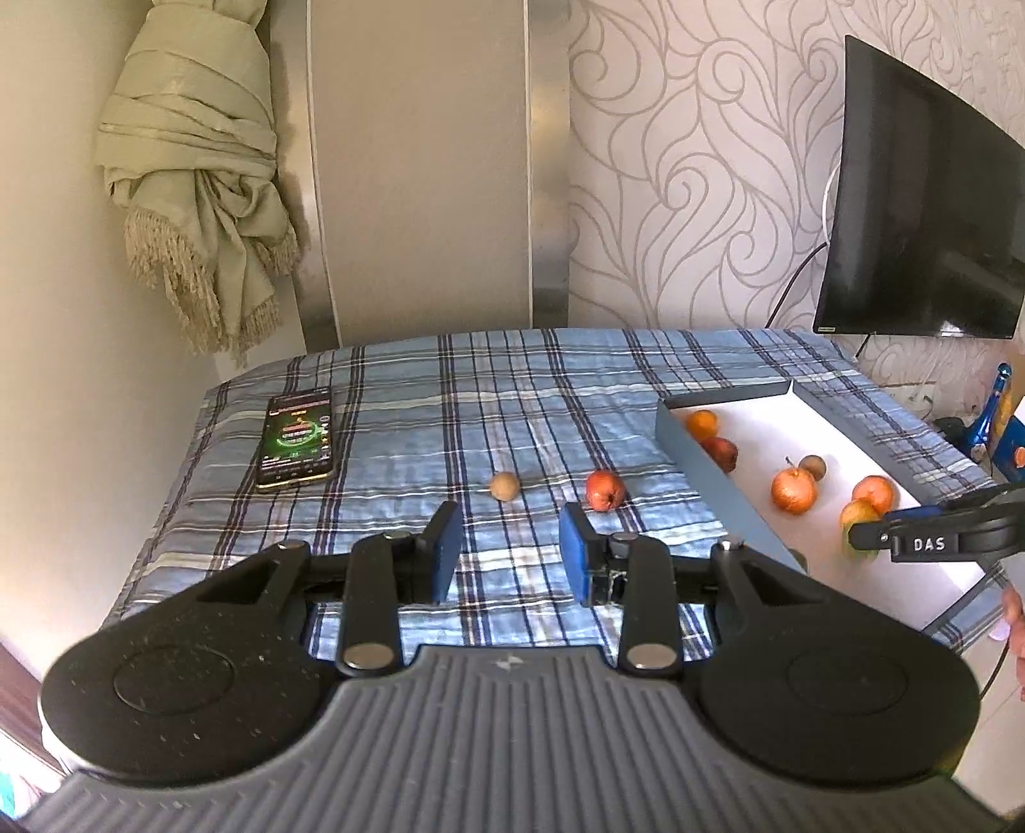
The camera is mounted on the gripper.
How much is the distance from the knotted curtain at (204,180) to the small brown fruit at (503,486)? -> It's about 498 mm.
How much is the distance from the small red fruit at (605,489) to the phone at (295,439)? -> It's about 300 mm.
Looking at this photo, what's the depth of the phone at (295,439)? -> It's 443 mm away.
Which is nearer to the camera, would you say: the small brown fruit at (503,486) or the knotted curtain at (204,180)? -> Going with the small brown fruit.
